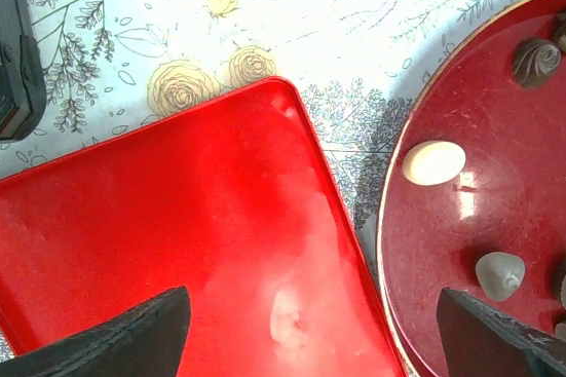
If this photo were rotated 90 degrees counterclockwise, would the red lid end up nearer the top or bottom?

Bottom

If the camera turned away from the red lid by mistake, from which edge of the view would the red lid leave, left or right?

Left

